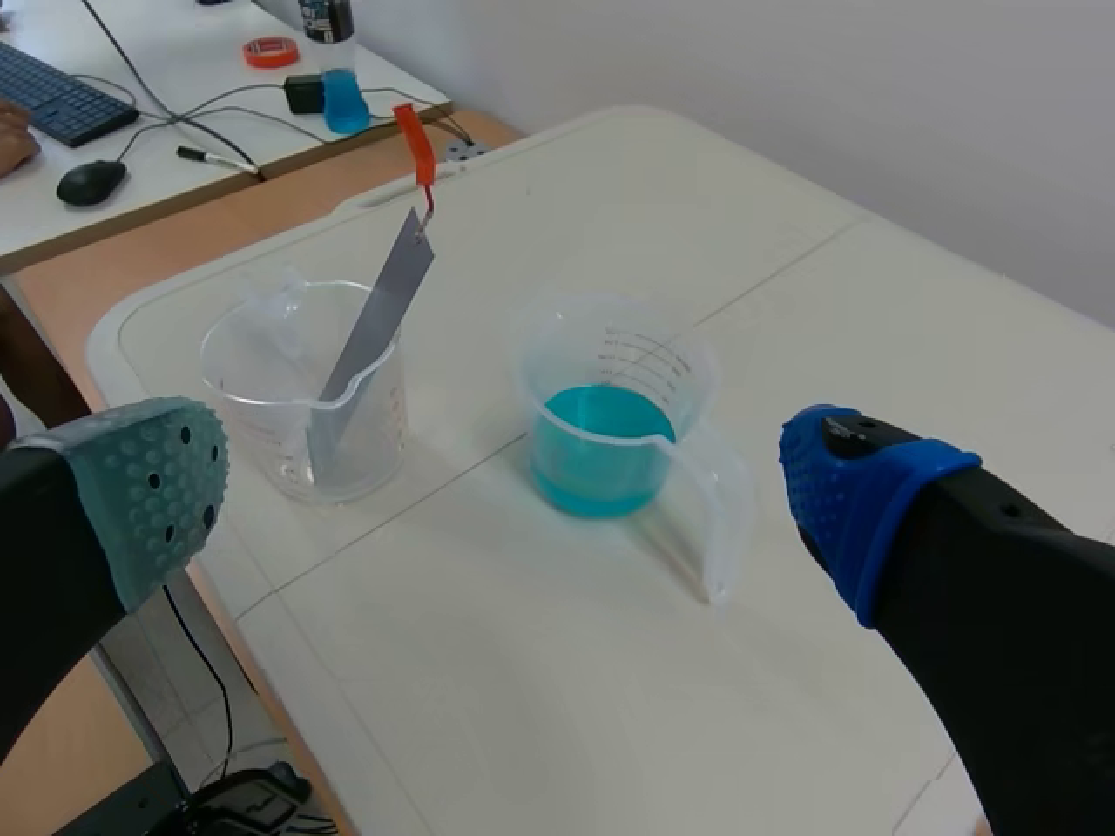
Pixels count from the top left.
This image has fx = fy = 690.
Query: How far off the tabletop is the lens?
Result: 0.310 meters.
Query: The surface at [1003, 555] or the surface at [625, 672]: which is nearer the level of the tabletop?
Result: The surface at [625, 672].
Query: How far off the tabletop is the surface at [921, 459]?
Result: 0.242 meters.
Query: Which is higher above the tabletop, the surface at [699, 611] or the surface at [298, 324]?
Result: The surface at [298, 324].
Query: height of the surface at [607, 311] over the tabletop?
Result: 0.078 meters.
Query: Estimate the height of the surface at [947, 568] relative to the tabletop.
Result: 0.238 meters.
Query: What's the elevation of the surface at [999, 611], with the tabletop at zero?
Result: 0.242 meters.
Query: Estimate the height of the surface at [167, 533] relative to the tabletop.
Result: 0.224 meters.
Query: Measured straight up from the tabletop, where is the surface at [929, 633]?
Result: 0.230 meters.
